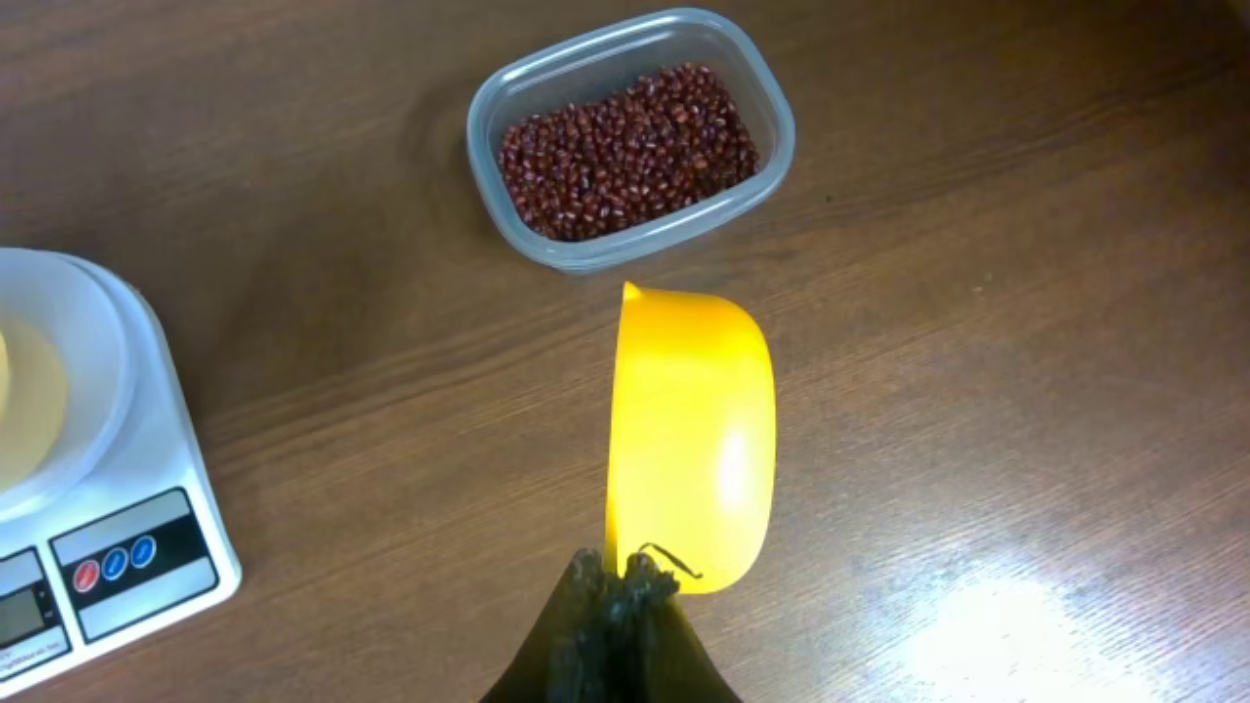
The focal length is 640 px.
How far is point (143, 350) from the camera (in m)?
0.334
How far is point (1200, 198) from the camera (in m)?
0.407
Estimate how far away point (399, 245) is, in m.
0.380
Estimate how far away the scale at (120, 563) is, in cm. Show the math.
Actual size ≈ 18.8 cm
Edge pixels: (120, 280), (120, 645)
Size in pixels = 645 - 280 = 365 px
Depth = focal length · actual size / size in pixels = 640 · 18.8 / 365 = 33.0 cm
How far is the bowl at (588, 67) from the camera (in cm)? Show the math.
Actual size ≈ 16.3 cm
Edge pixels: (480, 193), (778, 85)
Size in pixels = √((778 - 480)² + (193 - 85)²) = 317 px
Depth = focal length · actual size / size in pixels = 640 · 16.3 / 317 = 32.9 cm
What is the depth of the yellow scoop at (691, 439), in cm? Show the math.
Actual size ≈ 2.6 cm
Edge pixels: (612, 435), (774, 445)
Size in pixels = √((774 - 612)² + (445 - 435)²) = 162 px
Depth = focal length · actual size / size in pixels = 640 · 2.6 / 162 = 10.3 cm
